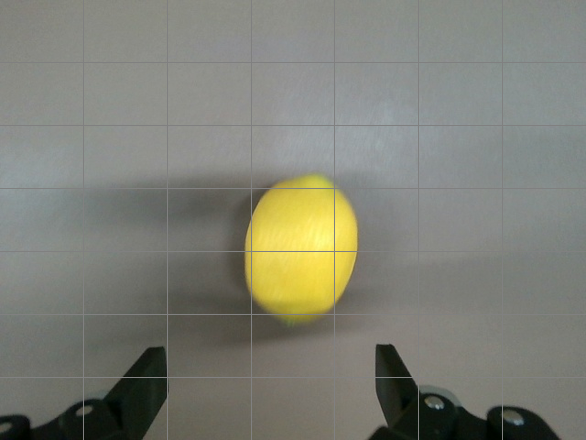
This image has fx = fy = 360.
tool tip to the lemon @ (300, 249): 2.0 in
